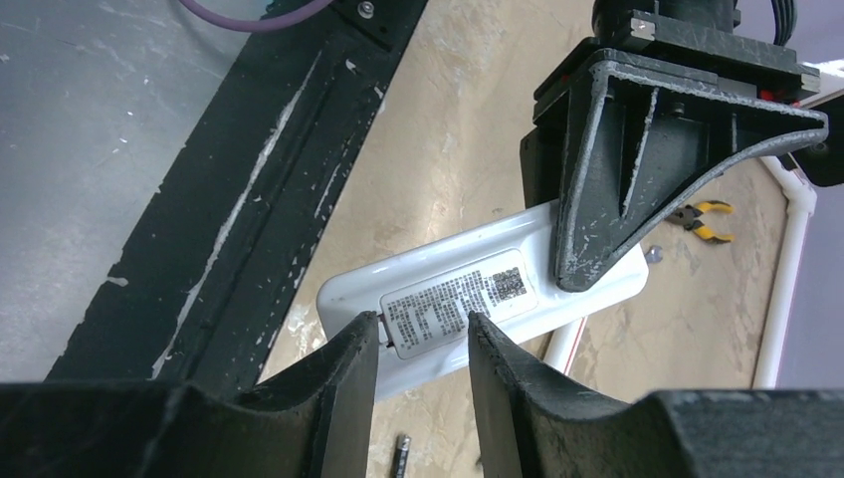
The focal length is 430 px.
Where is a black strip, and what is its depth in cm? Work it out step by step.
Pixel: (121, 338)
Edge pixels: (179, 155), (318, 238)
Apparent size = sqrt((318 - 179)^2 + (238 - 155)^2) = 162 px
Actual size: about 10.8 cm
Depth = focal length * actual size / apparent size = 430 * 10.8 / 162 = 28.7 cm
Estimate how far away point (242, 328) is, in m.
0.298
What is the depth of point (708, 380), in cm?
55.1
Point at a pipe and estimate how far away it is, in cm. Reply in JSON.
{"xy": [798, 191], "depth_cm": 68.0}
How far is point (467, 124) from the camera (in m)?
0.402
